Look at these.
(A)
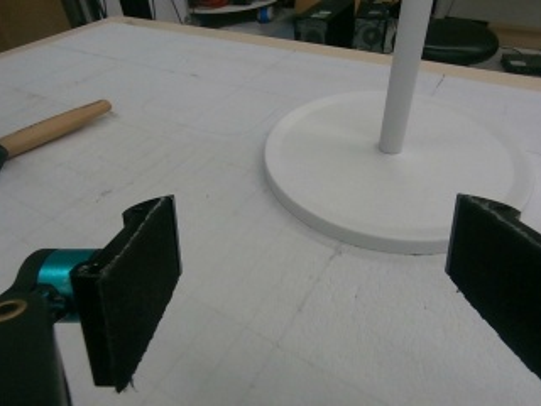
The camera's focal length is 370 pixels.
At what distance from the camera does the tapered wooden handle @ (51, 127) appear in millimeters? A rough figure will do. 350 millimeters
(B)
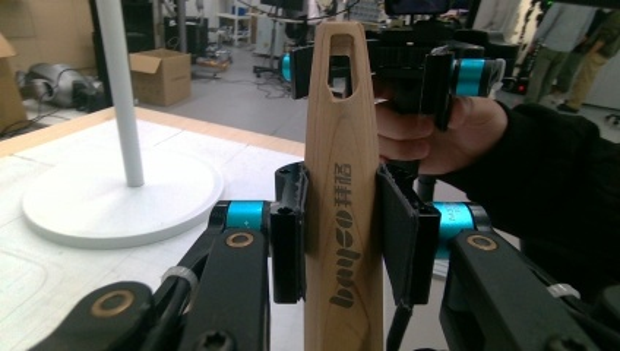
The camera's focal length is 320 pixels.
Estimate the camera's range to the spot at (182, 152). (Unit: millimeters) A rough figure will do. 472 millimeters
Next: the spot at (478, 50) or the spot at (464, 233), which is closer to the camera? The spot at (464, 233)
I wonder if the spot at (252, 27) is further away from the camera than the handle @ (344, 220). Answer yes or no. Yes
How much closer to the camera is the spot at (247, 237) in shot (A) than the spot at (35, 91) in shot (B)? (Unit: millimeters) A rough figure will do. 1747 millimeters
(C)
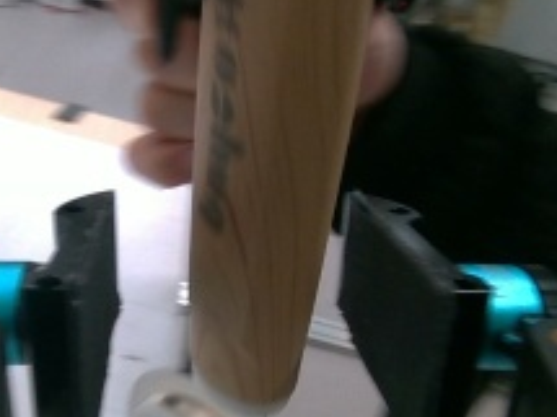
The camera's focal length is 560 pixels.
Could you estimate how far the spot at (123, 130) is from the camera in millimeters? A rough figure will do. 547 millimeters
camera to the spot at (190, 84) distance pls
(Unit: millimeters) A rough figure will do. 158 millimeters
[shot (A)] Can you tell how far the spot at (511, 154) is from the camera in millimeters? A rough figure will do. 287 millimeters
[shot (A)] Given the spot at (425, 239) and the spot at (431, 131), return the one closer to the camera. The spot at (425, 239)
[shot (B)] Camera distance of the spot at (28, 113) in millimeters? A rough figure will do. 1918 millimeters
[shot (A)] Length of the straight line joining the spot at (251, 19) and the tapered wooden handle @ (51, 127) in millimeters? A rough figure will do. 2959 millimeters
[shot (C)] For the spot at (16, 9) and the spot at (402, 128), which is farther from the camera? The spot at (16, 9)
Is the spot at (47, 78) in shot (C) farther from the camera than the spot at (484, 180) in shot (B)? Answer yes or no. Yes
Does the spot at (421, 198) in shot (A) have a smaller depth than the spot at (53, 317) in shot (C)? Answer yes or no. No
